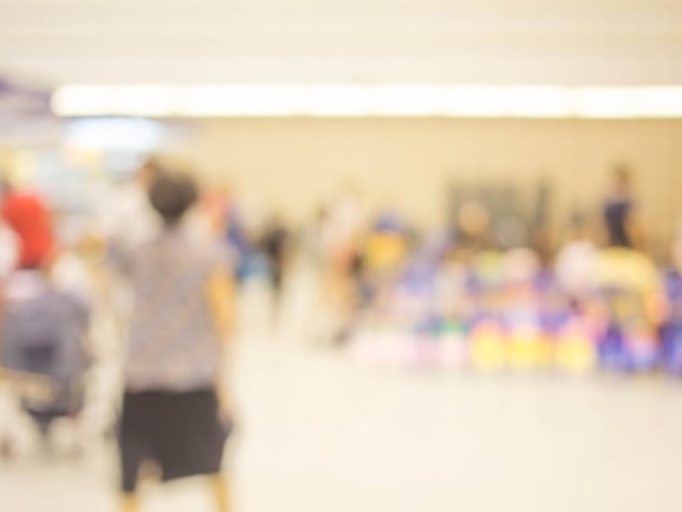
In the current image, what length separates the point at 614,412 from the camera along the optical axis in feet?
21.3

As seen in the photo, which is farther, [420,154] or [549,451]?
[420,154]

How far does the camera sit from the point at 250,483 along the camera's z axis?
4.89 metres

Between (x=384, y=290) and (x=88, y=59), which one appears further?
(x=384, y=290)

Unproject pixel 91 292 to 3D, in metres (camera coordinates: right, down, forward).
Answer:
(-1.62, 0.24, 6.08)

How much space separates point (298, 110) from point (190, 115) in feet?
6.43

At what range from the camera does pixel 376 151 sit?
15692mm

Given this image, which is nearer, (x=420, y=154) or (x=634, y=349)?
(x=634, y=349)

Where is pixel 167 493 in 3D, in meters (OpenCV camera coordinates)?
(-0.88, 1.21, 4.74)

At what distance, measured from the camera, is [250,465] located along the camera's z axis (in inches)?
206

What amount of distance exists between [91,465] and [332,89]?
8.27 meters

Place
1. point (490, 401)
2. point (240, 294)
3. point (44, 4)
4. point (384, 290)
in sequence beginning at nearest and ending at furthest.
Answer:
1. point (44, 4)
2. point (490, 401)
3. point (384, 290)
4. point (240, 294)

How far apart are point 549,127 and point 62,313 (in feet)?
36.9

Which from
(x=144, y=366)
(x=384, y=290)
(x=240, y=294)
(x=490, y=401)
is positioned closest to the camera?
(x=144, y=366)

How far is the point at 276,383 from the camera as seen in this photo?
7.59 m

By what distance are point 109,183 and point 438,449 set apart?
8818 millimetres

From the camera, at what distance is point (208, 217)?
963 centimetres

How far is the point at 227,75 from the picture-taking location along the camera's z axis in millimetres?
5723

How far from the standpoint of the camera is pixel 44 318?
205 inches

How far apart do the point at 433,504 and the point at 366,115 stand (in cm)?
1185

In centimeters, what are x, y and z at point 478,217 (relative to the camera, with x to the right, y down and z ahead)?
(137, -38, 916)

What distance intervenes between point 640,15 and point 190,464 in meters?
3.58

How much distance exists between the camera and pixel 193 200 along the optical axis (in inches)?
140
